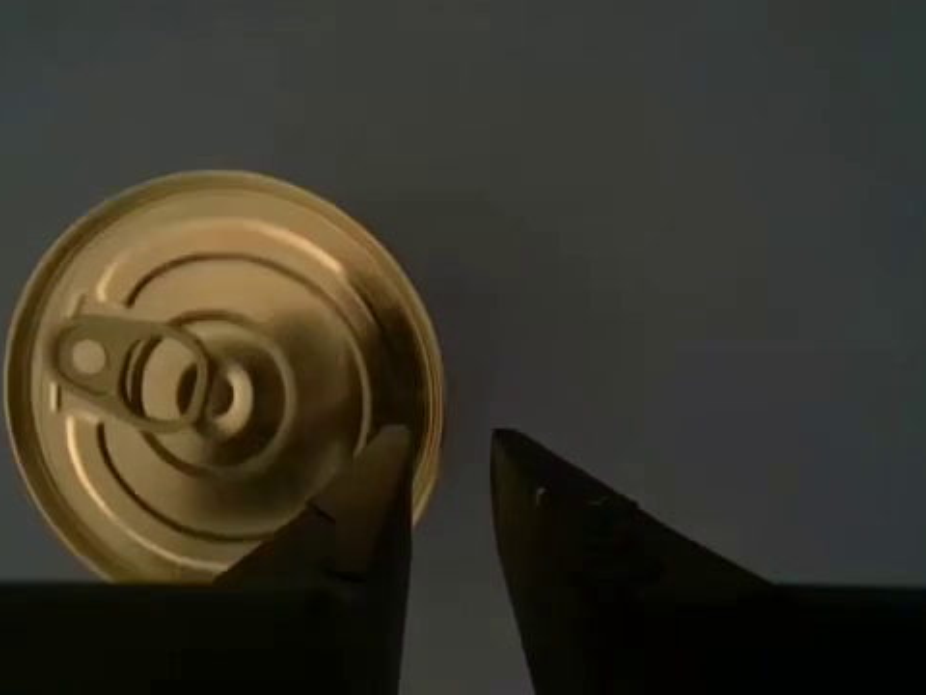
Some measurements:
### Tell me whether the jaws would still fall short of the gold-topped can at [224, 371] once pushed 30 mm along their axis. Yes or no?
No.

